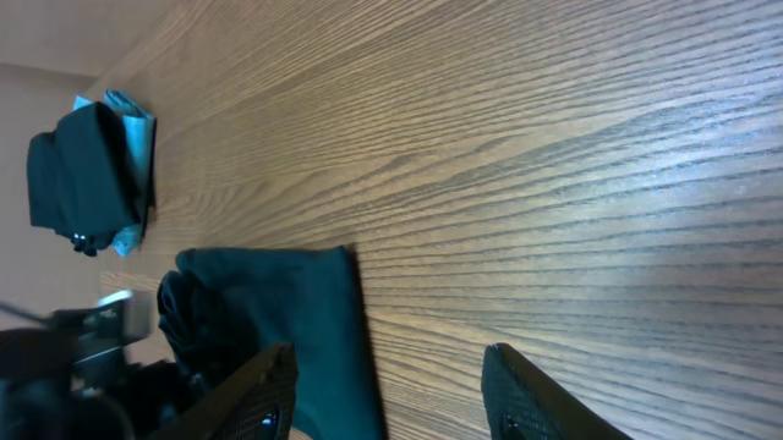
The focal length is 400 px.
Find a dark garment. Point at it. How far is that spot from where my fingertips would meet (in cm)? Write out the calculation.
Where the fingertips would meet: at (387, 364), depth ≈ 9.5 cm
Dark garment: at (80, 182), depth ≈ 57.7 cm
Ahead = object depth − fingertip depth = 57.7 − 9.5 = 48.2 cm
Right of the fingertips ≈ -45.2 cm
Down from the fingertips ≈ -8.7 cm
Total distance = √(ahead² + right² + down²) = √(48.2² + (-45.2)² + (-8.7)²) = 66.6 cm
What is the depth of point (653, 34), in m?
0.191
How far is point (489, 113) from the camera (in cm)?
24.9
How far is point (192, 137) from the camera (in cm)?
51.4
